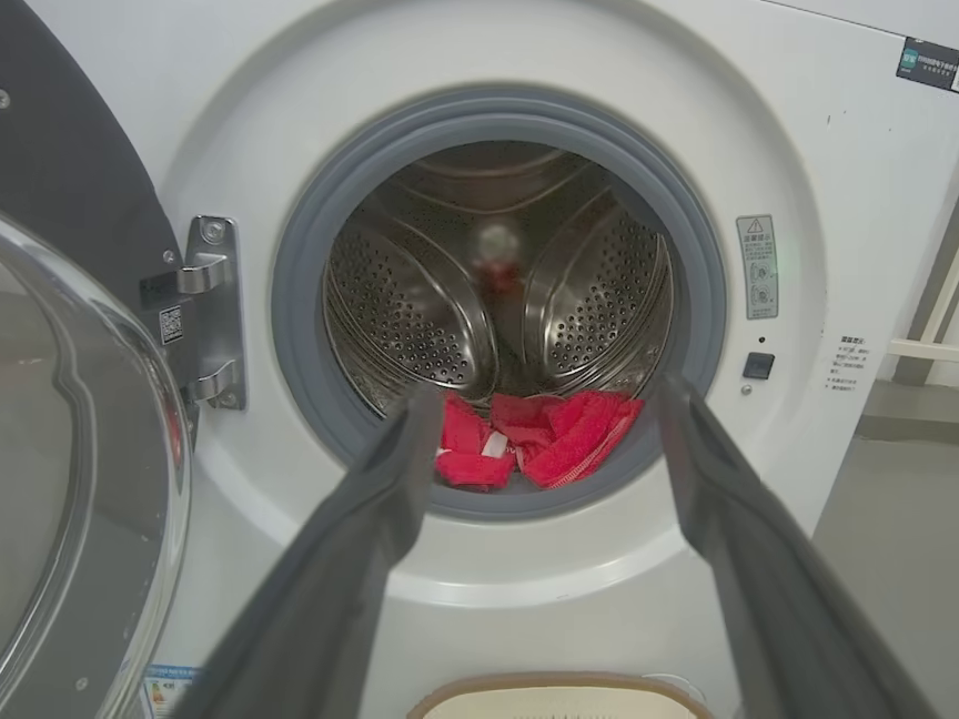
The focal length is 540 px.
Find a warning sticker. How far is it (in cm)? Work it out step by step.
Location: (756, 226)
Endpoints: (754, 215), (764, 318)
Apparent size = sqrt((764 - 754)^2 + (318 - 215)^2) = 103 px
True size: about 8.1 cm
Depth = focal length * true size / apparent size = 540 * 8.1 / 103 = 42.5 cm
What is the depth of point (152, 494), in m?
0.23
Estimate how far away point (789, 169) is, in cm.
37.2
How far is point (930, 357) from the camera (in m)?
1.41
